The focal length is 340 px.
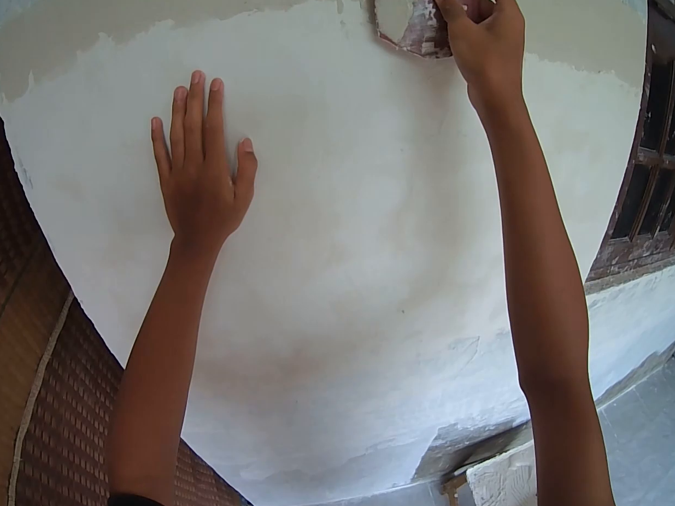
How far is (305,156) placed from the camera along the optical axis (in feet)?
1.113

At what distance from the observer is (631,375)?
1.260 m

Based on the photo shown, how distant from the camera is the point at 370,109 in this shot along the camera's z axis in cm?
31.9

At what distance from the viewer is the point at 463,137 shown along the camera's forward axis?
34.8 centimetres

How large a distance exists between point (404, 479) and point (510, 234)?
133.2cm

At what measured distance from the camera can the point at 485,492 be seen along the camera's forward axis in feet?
2.798

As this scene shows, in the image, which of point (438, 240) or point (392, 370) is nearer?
point (438, 240)

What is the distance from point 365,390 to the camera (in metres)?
0.624

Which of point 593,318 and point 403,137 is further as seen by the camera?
point 593,318

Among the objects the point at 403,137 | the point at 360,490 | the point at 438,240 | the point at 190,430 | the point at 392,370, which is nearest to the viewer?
the point at 403,137

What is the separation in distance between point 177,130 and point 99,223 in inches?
6.22

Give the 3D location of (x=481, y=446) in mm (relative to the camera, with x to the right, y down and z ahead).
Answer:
(591, 779, 1102)

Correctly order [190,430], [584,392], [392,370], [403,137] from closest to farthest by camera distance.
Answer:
[584,392]
[403,137]
[392,370]
[190,430]

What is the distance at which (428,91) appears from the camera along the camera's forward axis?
31.2cm

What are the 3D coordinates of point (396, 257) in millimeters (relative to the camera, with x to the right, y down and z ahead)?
(77, 5, 435)

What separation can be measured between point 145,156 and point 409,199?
0.980 ft

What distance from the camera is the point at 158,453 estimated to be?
0.768ft

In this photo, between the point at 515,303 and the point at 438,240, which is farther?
the point at 438,240

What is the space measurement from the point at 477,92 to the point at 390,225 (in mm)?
206

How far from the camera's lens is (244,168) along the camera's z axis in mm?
313

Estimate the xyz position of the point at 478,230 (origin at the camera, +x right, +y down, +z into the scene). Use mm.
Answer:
(192, -31, 431)

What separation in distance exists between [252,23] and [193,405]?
65.6 cm

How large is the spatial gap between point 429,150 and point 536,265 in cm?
17.8
